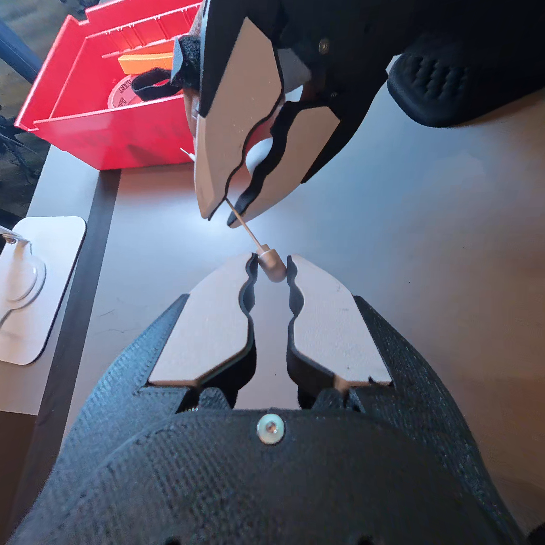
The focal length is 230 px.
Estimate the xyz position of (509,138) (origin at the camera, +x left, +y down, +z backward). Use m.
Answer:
(-0.254, -0.144, -0.245)

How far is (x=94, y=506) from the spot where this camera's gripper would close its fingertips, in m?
0.120

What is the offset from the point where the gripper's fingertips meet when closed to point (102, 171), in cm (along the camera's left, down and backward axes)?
(29.1, -16.3, -24.7)

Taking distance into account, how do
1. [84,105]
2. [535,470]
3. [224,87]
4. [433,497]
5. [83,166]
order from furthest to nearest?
[83,166]
[84,105]
[535,470]
[224,87]
[433,497]

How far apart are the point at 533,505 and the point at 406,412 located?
0.783 ft

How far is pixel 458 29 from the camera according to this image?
0.211 metres

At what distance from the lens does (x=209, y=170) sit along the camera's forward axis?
0.122 metres

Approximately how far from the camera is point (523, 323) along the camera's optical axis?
0.200 metres

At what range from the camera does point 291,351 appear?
0.238ft

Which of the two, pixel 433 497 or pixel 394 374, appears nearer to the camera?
pixel 433 497

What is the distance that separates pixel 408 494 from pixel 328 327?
0.146 ft

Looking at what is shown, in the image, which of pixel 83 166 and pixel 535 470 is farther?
pixel 83 166

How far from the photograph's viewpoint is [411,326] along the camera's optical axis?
22.0 cm

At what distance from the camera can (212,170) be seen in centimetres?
12.3

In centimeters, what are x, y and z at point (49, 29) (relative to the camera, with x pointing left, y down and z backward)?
(223.6, -244.1, -229.3)

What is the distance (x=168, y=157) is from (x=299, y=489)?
0.396 m

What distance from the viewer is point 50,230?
1.231ft

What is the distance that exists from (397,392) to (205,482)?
5.0cm

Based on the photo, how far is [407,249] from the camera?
240mm

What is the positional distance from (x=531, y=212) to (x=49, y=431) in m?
0.584

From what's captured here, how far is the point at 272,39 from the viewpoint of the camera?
0.335ft

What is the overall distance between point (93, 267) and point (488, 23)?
1.719 feet

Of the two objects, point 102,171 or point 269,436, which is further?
point 102,171

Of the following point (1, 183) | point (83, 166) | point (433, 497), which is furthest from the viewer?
point (1, 183)

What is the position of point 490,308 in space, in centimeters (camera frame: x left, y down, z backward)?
(-19.9, 3.3, -20.8)

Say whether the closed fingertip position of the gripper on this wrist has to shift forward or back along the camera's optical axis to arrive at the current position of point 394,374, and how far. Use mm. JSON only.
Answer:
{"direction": "back", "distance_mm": 79}

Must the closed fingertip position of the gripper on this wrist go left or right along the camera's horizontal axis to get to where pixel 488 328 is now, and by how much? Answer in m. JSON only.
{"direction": "right", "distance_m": 0.194}
